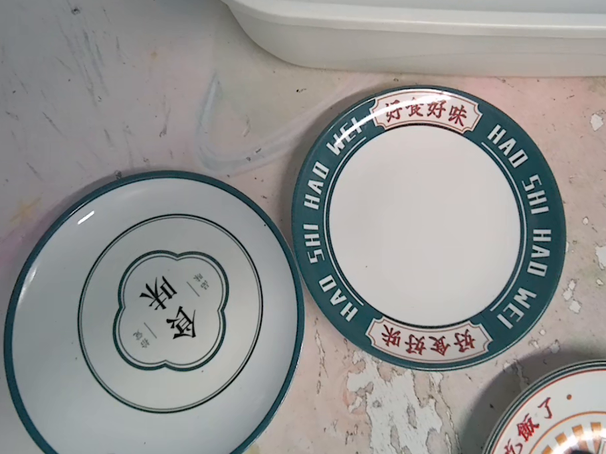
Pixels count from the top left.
Q1. Could you estimate how far the dark-rimmed quatrefoil plate at pixel (156, 328) is from the camera? No need to be exact. Say it as you would aloud.
A1. twelve inches

Q2. Could you estimate how far the point at (202, 236) is from the camera? No need to be exact. Say it as you would aloud.
A2. twelve inches

Q3. Could you estimate how far the point at (6, 354) is from the camera? No need to be exact. Say it as you would aloud.
A3. eleven inches

Q4. Could you estimate how far the point at (551, 257) is from the camera? No need to be exact. Say it as you would aloud.
A4. eleven inches

Q5. Could you estimate how far the point at (97, 101) is from the camera? No need to be exact. Say it as you would aloud.
A5. thirteen inches

